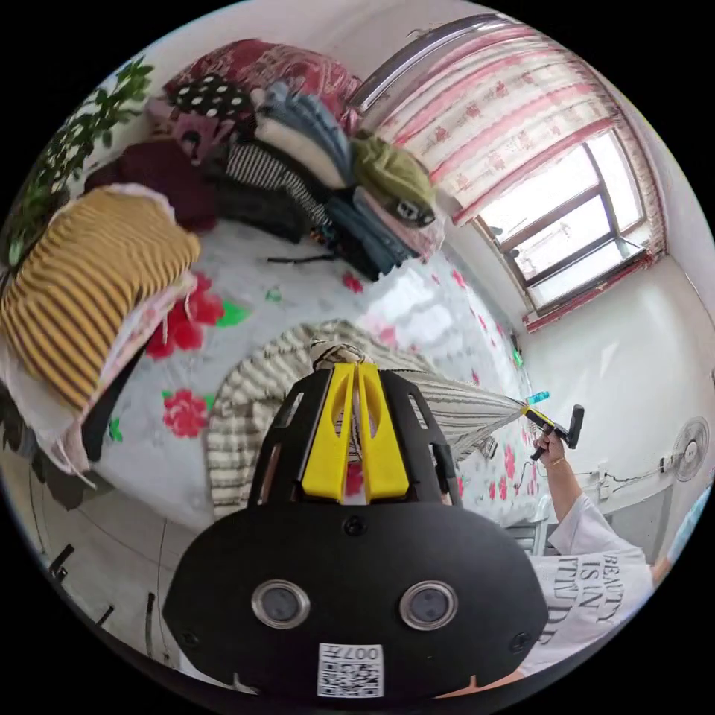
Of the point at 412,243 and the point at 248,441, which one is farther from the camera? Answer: The point at 412,243 is the farther one.
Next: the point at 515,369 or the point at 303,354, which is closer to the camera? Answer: Looks like the point at 303,354.
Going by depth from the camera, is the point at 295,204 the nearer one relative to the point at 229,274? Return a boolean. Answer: False
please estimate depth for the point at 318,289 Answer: It's about 0.612 meters away.
